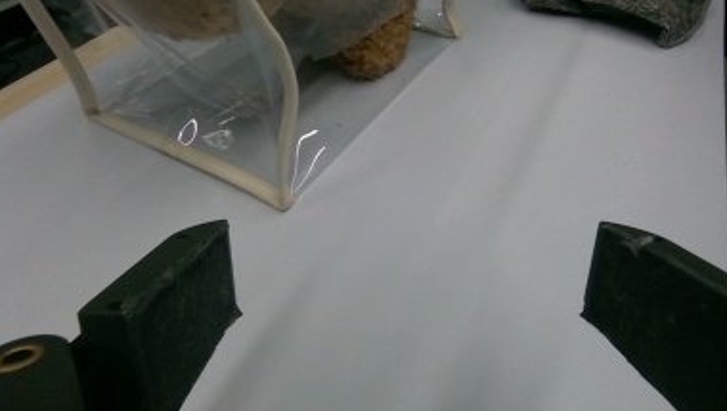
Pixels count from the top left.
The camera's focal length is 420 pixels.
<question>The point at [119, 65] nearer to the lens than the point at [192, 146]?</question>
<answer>No</answer>
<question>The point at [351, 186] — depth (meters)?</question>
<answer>0.270 m</answer>
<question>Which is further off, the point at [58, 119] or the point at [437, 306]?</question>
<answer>The point at [58, 119]</answer>
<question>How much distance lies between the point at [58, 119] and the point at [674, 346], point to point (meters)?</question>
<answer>0.413 m</answer>
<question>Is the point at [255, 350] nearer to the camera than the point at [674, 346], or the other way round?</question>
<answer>The point at [674, 346]</answer>
